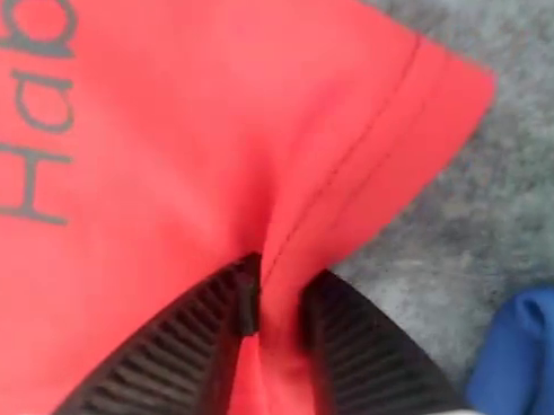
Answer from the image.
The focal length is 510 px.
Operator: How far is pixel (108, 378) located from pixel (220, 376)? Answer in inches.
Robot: 0.8 inches
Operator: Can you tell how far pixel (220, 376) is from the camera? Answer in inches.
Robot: 3.9 inches
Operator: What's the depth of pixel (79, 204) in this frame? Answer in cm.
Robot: 11.7 centimeters
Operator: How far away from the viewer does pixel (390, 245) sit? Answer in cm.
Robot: 12.0 centimeters
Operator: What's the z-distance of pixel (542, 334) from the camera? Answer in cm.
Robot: 10.4 centimeters
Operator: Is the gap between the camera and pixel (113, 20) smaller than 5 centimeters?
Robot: No
